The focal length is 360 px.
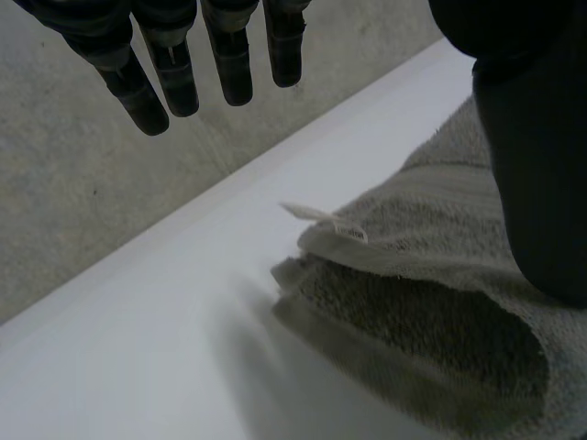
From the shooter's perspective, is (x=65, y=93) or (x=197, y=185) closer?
(x=65, y=93)

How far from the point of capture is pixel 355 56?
0.763 m

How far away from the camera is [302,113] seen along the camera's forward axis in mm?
734

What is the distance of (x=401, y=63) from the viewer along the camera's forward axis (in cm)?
81.5

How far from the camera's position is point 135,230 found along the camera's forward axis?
2.091 feet

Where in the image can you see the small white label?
[324, 218]

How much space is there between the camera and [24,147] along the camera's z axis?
0.545 m

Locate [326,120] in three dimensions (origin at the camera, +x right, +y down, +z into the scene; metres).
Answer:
(0.061, -0.197, 0.689)

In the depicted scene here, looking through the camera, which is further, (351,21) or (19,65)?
(351,21)

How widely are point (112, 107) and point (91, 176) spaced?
0.118 meters

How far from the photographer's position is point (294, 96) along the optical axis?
2.367 feet

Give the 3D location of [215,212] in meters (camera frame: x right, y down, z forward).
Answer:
(-0.111, -0.015, 0.510)

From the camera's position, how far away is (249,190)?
52.6cm

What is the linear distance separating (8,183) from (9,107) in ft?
0.372

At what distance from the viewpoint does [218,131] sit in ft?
2.195

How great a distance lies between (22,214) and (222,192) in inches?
12.31

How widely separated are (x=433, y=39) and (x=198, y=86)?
0.573 metres
